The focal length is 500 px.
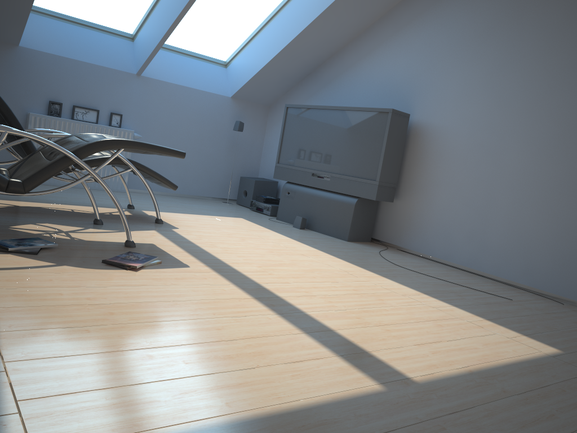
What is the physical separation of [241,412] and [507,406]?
1.02 meters

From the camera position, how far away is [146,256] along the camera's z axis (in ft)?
10.1

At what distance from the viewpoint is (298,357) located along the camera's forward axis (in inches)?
77.5

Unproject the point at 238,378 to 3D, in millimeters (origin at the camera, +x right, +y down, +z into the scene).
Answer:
(-170, 551, 1699)

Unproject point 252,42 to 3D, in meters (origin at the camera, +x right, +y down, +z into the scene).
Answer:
(-0.49, -2.37, 6.80)

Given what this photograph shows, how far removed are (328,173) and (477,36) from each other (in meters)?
2.05

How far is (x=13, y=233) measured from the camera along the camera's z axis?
10.5 ft

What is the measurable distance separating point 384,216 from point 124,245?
10.3 feet

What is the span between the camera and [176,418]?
139 centimetres

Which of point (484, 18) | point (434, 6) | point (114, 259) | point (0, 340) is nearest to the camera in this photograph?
point (0, 340)

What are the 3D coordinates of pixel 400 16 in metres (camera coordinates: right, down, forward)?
(1.26, -2.24, 5.61)

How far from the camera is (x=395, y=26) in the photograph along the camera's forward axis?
5667 millimetres

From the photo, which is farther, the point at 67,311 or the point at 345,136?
the point at 345,136

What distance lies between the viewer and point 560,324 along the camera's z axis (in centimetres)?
326

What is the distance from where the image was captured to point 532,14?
4397mm

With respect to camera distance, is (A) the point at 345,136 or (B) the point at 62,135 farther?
(A) the point at 345,136

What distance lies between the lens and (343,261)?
4196mm

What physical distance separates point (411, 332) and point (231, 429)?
140cm

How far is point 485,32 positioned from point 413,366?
3825mm

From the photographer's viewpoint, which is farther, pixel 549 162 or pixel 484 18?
pixel 484 18

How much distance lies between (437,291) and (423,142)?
212cm

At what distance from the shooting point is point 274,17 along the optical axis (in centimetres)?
641

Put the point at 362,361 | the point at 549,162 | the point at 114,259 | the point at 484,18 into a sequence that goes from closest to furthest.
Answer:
the point at 362,361 < the point at 114,259 < the point at 549,162 < the point at 484,18
